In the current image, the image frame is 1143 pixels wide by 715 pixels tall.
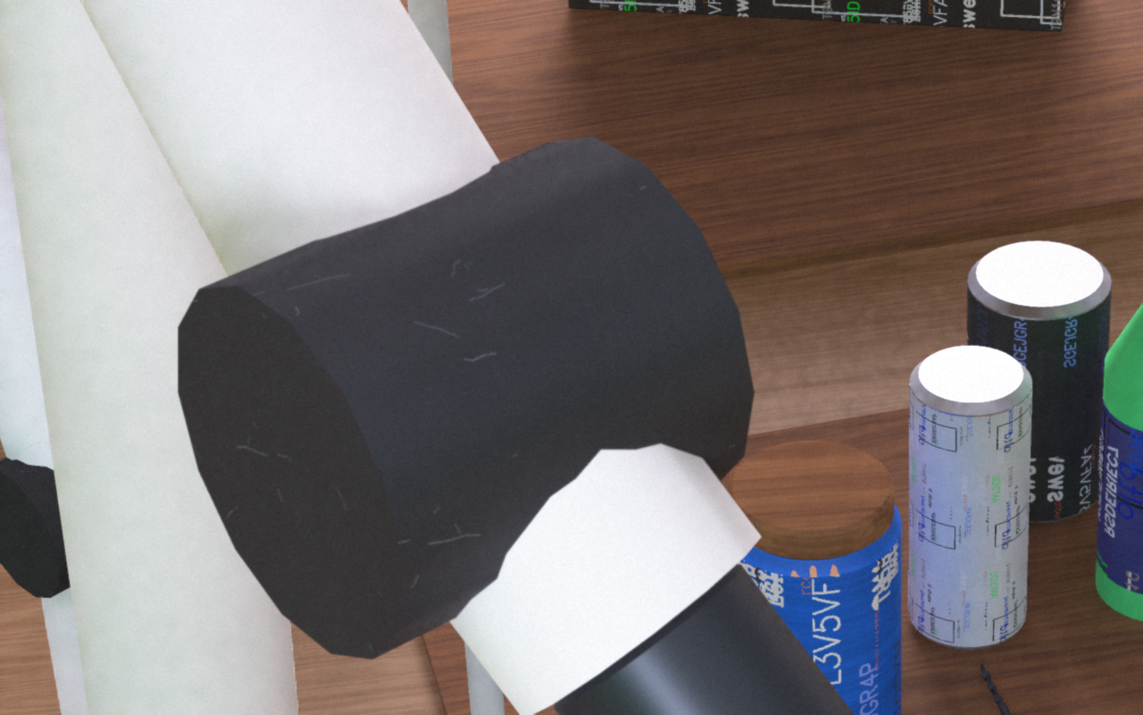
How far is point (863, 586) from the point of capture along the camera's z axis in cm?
134.2

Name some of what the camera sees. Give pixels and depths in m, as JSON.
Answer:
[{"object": "jar", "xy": [830, 561], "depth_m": 1.334}]

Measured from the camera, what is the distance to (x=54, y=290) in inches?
39.36

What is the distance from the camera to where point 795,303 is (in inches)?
68.65

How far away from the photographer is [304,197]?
77.6 cm

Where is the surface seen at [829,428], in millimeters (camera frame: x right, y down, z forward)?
(129, 35, 1629)

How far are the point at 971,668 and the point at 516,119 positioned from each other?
13.47 inches

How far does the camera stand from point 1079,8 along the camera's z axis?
1372mm

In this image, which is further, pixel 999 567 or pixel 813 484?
pixel 999 567

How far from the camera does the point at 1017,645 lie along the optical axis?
1474 mm

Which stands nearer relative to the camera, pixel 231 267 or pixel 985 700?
pixel 231 267

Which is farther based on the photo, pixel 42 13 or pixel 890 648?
pixel 890 648

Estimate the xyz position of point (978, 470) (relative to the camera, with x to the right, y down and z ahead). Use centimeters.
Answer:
(17.6, 4.9, 141.5)

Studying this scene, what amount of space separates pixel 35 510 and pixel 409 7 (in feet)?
0.97

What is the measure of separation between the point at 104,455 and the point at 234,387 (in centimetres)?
27.7

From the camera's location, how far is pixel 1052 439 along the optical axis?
59.84 inches

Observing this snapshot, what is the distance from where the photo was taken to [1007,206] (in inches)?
48.68

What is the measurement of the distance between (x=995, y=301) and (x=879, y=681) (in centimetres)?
21.1
